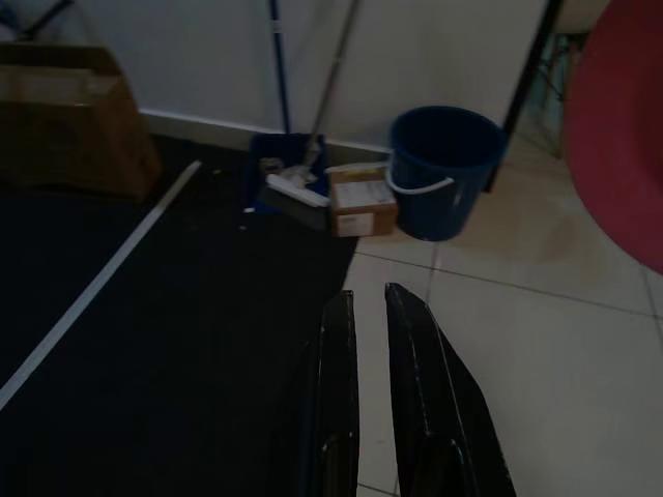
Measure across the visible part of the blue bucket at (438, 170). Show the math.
True size ~ 25.0 cm
Endpoints: (392, 145), (478, 193)
Size in the image = sqrt((478 - 392)**2 + (193 - 145)**2) = 98 px
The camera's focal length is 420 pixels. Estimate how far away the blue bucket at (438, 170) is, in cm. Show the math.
Depth = focal length * true size / size in the image = 420 * 25.0 / 98 = 107.1 cm
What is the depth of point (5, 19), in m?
1.178
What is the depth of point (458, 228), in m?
1.169
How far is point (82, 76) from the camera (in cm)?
108.5
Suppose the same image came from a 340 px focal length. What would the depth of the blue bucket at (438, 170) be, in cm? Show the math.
Depth = focal length * true size / size in the image = 340 * 25.0 / 98 = 86.7 cm
